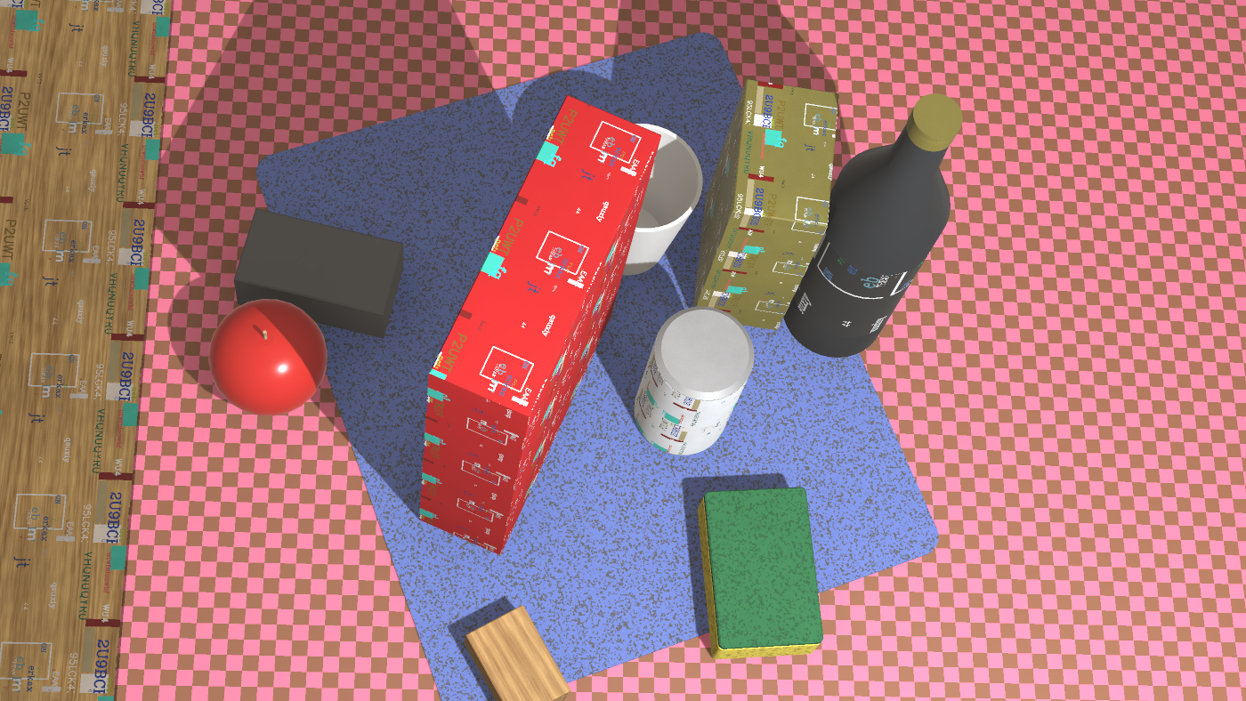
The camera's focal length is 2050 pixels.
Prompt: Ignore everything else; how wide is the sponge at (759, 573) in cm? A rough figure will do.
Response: 7 centimetres.

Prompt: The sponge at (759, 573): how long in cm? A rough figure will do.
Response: 11 centimetres.

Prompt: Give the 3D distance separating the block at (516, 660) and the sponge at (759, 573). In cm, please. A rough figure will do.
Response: 17 centimetres.

